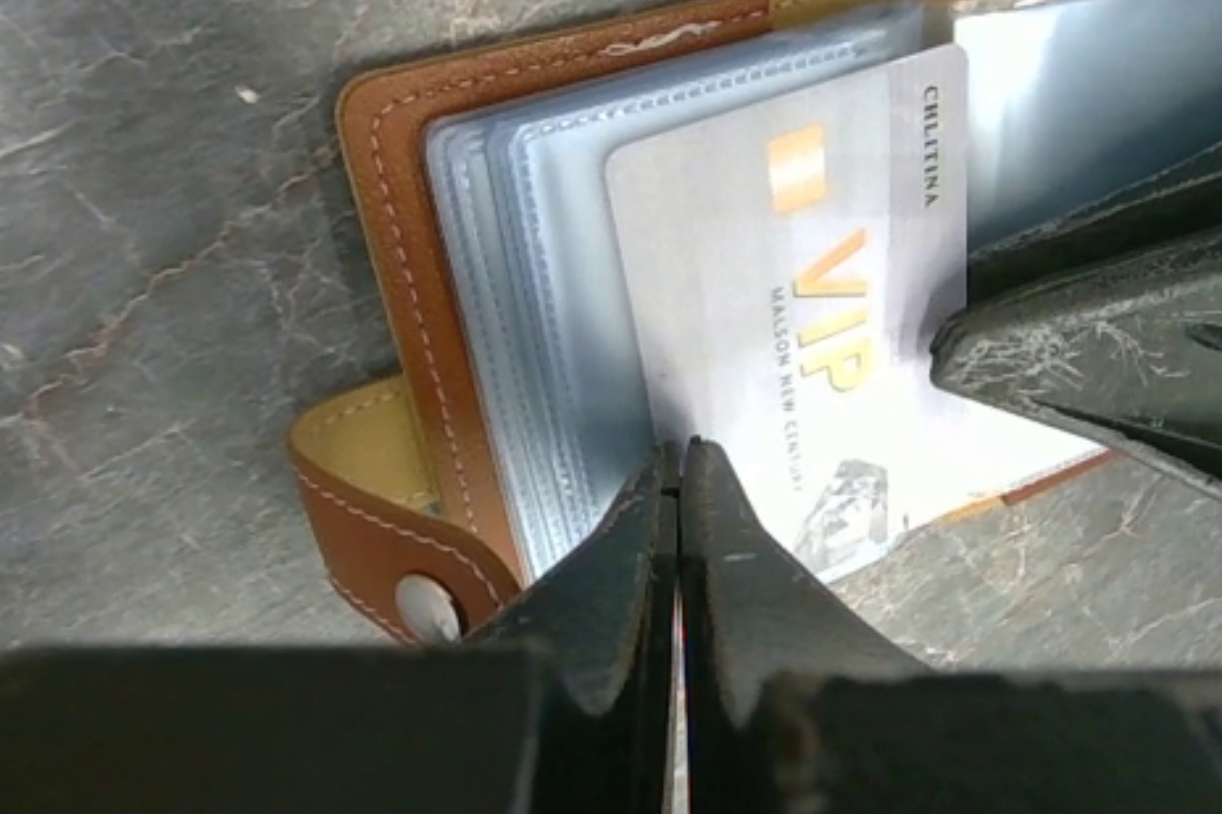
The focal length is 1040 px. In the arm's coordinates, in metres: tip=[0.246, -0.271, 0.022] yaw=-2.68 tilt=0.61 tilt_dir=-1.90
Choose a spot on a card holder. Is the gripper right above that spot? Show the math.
Card holder: at (393, 457)
Where the gripper would land: (636, 424)
Error right in the image ≈ -0.038 m
Error up in the image ≈ 0.008 m (measured parallel to the ground, though from here the point appears below the landing spot)
Image right, in the arm's axes = (cos(yaw), sin(yaw)) = (cos(-2.68), sin(-2.68)) = (-0.895, -0.445)
Image up, in the arm's axes = (-sin(yaw), cos(yaw)) = (0.445, -0.895)
Move = error right · image right + error up · image up = -0.038 · (-0.895, -0.445) + 0.008 · (0.445, -0.895) = (0.038, 0.010) m
Goal = tip + move = (0.246, -0.271) + (0.038, 0.010) = (0.284, -0.261) m
Distance to move = √(0.038² + 0.010²) = 0.039 m
Lined up (within 0.02 m)? 0.039 ≥ 0.02, so no
